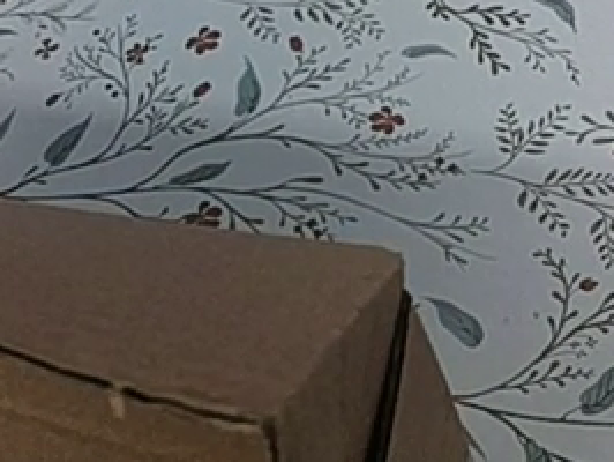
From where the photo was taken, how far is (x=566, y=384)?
0.27 metres

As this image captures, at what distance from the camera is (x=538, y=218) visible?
30.1 cm

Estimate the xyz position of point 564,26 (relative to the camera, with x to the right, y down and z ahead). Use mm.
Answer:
(116, -89, 331)

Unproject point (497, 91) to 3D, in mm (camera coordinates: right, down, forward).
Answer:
(82, -59, 327)

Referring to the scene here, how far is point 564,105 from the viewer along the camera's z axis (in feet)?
1.04

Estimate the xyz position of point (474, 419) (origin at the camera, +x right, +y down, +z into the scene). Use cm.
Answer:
(6.0, 6.9, 27.7)

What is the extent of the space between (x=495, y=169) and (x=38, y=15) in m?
0.27

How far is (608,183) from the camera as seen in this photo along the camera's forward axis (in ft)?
0.98

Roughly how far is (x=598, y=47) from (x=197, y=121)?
0.606 feet

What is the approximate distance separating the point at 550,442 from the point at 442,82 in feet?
0.52

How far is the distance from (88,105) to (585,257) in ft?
0.80

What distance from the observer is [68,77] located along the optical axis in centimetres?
38.8

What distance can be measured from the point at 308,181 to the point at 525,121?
95 mm

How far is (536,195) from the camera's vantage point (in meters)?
0.30

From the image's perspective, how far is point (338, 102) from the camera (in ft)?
1.13

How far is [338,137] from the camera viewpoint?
337 mm

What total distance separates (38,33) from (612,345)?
32.9 centimetres

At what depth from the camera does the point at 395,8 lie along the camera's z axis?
35.7 centimetres
